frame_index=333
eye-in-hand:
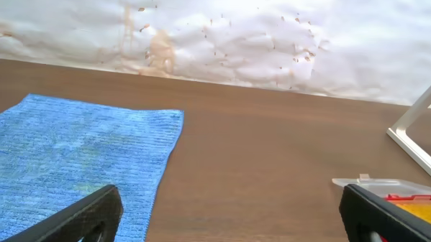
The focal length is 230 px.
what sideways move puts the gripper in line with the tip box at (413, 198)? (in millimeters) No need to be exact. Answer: 210 millimetres to the right
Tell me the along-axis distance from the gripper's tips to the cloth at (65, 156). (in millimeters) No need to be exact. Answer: about 177 millimetres
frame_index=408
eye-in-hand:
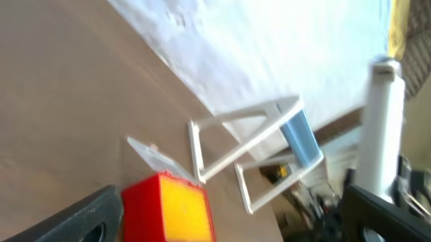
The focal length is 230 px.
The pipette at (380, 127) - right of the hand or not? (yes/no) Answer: yes
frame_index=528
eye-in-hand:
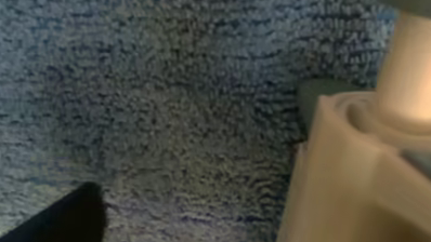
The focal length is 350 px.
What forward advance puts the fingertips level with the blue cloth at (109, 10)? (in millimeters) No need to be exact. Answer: about 8 millimetres
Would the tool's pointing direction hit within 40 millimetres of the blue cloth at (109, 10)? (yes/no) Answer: no
